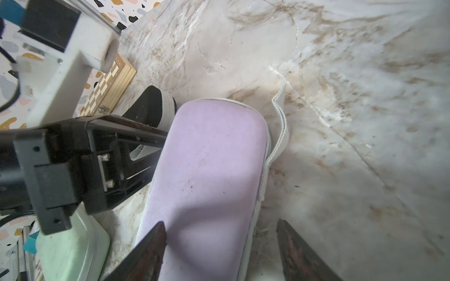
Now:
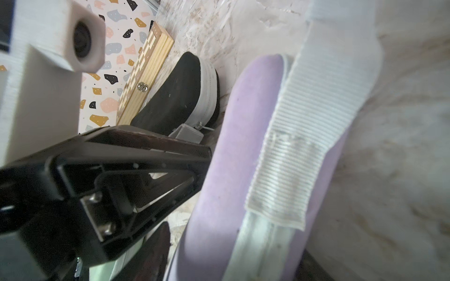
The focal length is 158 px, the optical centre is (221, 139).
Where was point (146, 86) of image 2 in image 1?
[108, 109]
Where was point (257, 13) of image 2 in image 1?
[202, 62]
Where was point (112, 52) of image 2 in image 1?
hidden
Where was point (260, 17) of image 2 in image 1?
[203, 65]
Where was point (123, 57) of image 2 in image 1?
hidden
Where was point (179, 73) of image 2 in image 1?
[145, 101]
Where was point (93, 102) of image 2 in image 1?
hidden
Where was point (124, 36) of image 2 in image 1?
hidden
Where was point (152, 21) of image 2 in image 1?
hidden
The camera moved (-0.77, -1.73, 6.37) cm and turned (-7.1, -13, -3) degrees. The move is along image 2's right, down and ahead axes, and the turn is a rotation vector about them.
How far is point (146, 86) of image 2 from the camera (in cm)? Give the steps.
Match in image 1: (108, 109)
Lens distortion: small
Without the rotation = (108, 109) rotated by (7.1, 13, 3) degrees = (155, 88)
Parallax in x = 155 − 146 = 9 px, too small to triangulate
Estimated depth ≈ 36.5 cm
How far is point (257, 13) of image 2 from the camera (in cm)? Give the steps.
Match in image 1: (202, 62)
Lens distortion: small, but non-square pixels can throw off triangulation
Estimated depth ≈ 16.4 cm
